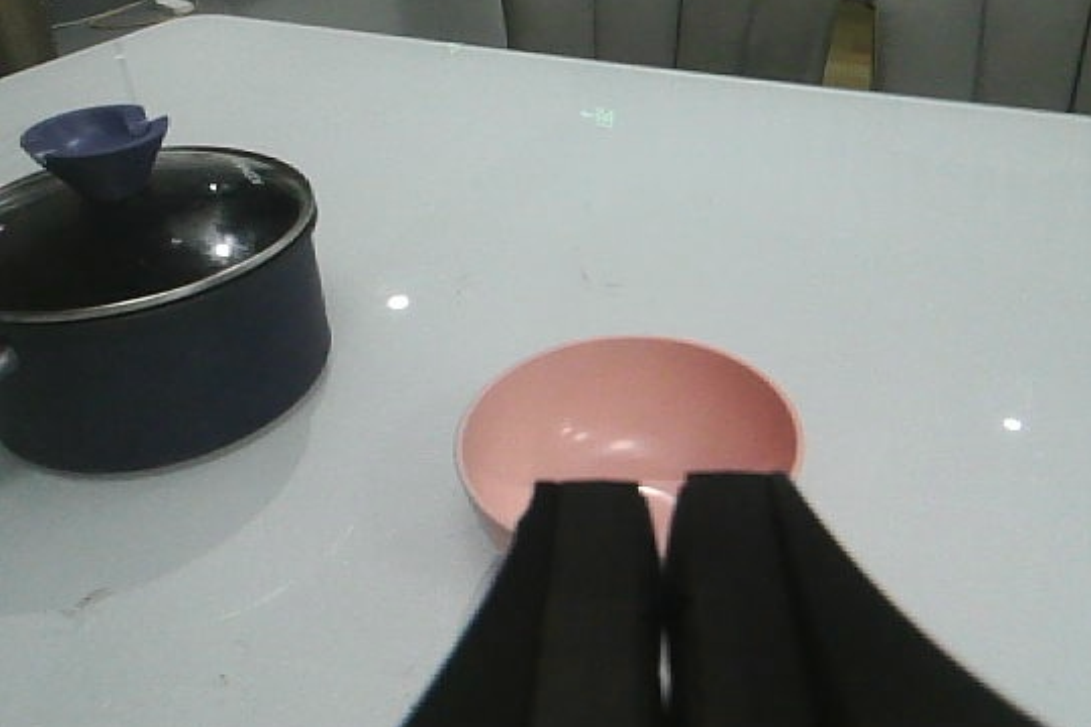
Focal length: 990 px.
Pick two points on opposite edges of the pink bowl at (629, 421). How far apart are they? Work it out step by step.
Actual size ~ 13.4 cm
Opposite edges: (461, 423), (800, 458)
Size in pixels = sqrt((800 - 461)**2 + (458 - 423)**2) = 341 px
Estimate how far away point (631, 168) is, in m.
0.74
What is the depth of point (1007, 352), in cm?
53.1
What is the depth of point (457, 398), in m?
0.50
